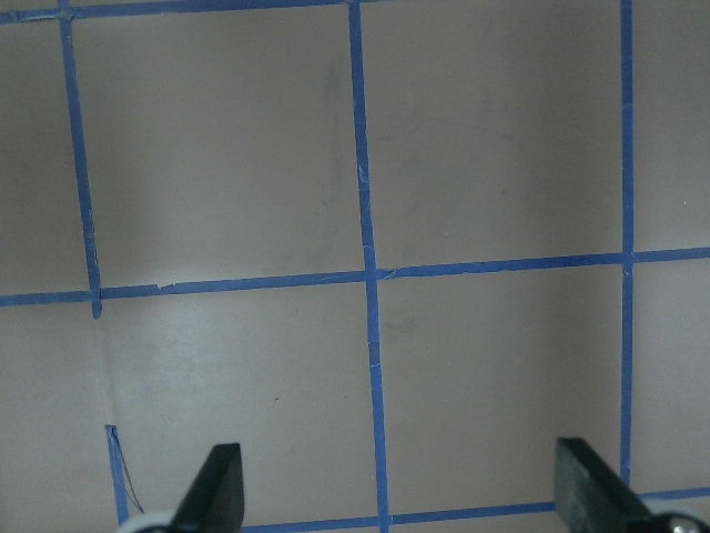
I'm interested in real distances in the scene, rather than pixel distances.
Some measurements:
As the crow flies, pixel 257,224 to pixel 479,504 is 34.4 cm.
In camera coordinates, pixel 479,504 has a depth of 50.4 cm.
The distance between the camera and pixel 10,414 comes out to 47.4 cm.
When pixel 184,508 and pixel 175,43 are compared by distance to the camera, the closer is pixel 184,508.
Pixel 266,440 is at a depth of 48.7 cm.
The distance between the lens and pixel 473,332 is 48.0 cm.
Pixel 257,224 has a depth from the camera of 45.9 cm.
